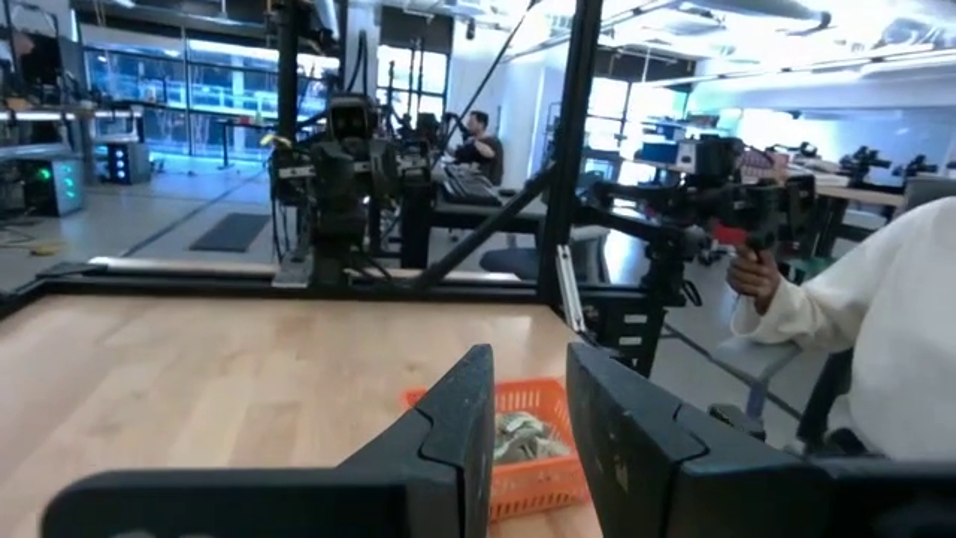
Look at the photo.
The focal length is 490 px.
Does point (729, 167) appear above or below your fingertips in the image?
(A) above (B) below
(A)
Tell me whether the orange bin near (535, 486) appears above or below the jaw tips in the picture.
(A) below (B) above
(A)
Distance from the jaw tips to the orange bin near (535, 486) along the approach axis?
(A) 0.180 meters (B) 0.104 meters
(A)
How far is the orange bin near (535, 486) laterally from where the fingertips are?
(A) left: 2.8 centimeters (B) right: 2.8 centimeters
(B)
